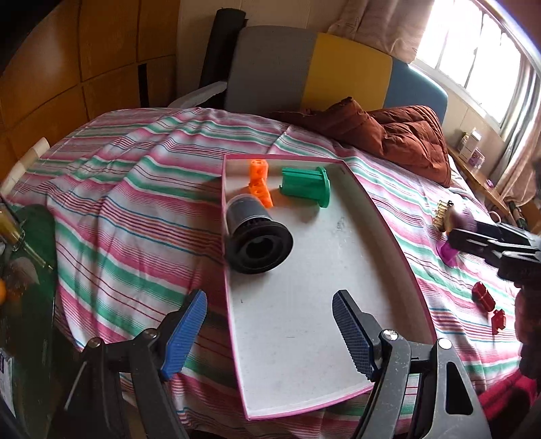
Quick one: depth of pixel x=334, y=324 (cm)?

17.2 cm.

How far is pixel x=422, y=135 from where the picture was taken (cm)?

44.7 cm.

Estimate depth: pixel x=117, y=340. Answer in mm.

132 mm.

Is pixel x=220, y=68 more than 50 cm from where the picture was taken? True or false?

True.

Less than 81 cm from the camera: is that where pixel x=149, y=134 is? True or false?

True.

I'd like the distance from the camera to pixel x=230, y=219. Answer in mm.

188 mm.

